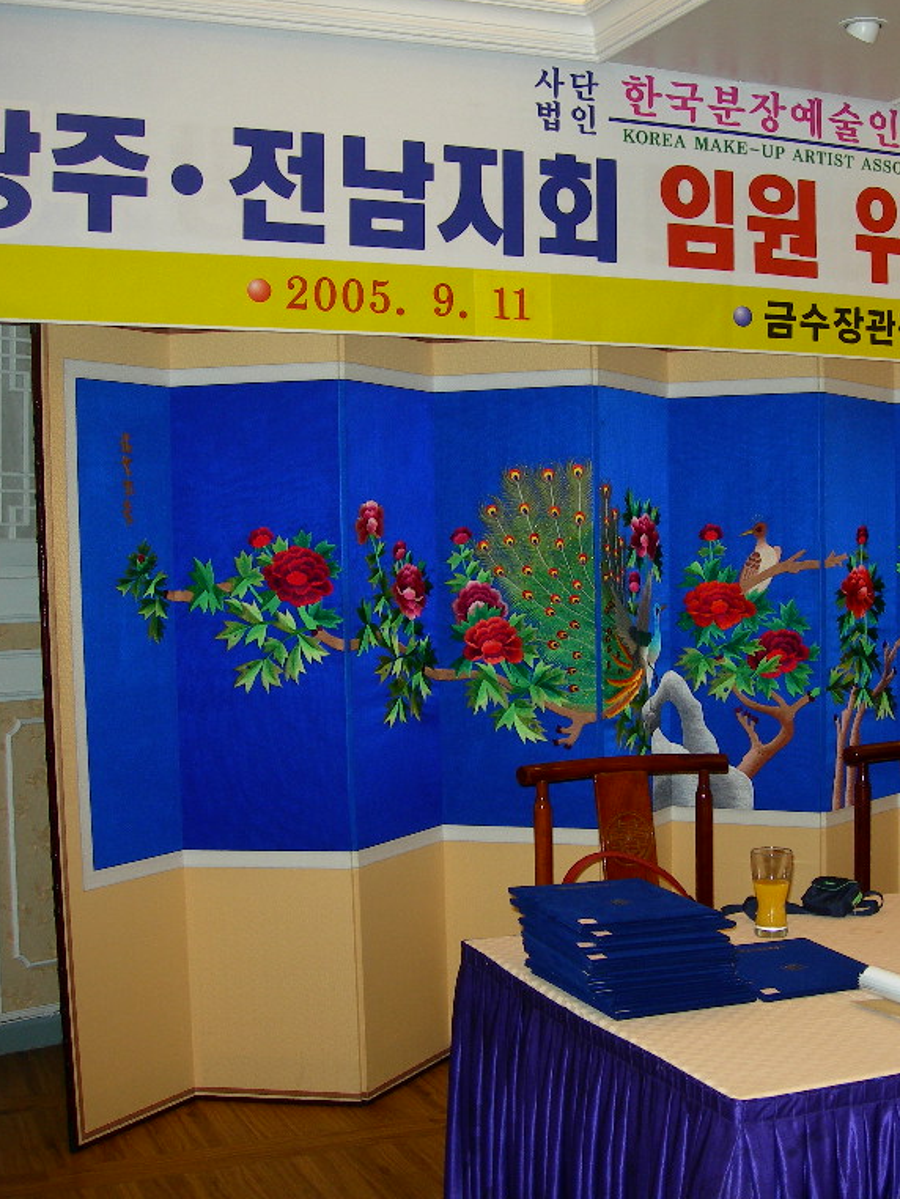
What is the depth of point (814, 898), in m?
3.121
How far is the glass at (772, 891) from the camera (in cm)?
298.8
